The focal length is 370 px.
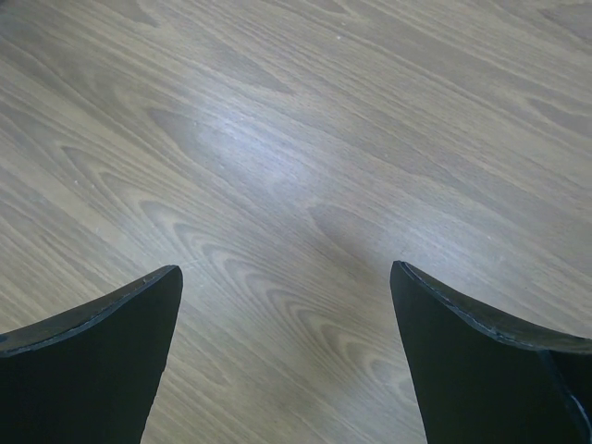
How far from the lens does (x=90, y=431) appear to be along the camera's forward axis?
85 mm

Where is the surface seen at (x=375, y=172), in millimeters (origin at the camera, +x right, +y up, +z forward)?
(55, 37, 262)

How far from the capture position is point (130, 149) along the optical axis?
29.8 cm

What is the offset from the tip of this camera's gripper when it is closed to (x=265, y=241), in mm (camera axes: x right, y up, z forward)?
(-19, 6, 123)

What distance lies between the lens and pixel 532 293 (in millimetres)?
239

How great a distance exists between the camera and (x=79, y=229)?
301 mm

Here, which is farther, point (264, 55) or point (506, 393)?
point (264, 55)

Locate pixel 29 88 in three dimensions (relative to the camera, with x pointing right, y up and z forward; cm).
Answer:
(-23.8, 12.1, 32.0)

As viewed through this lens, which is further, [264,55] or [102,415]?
[264,55]

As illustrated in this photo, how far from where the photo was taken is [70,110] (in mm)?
311

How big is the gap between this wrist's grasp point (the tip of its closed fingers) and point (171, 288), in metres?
0.044

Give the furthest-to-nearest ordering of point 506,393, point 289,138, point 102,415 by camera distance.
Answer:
point 289,138 > point 102,415 > point 506,393

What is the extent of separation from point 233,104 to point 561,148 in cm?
23.5

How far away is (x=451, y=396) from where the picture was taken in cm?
9.3

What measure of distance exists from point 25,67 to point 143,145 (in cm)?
14.3

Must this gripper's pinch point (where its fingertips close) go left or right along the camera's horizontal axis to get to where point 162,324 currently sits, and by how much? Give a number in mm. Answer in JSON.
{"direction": "left", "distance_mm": 43}

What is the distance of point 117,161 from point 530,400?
1.031ft

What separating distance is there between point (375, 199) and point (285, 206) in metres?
0.065

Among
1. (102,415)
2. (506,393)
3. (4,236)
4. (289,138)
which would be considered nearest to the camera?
(506,393)

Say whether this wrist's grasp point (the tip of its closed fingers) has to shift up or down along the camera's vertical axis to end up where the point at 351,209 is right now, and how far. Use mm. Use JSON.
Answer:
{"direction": "up", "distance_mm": 30}

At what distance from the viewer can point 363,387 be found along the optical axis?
0.831ft

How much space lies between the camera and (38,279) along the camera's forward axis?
30.5 centimetres

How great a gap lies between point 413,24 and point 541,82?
9.8 centimetres

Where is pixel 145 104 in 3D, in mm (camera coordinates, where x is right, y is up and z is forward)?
(-125, 98, 298)

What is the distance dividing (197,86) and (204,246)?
0.420 feet

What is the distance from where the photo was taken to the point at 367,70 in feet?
0.878

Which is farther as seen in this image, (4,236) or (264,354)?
(4,236)
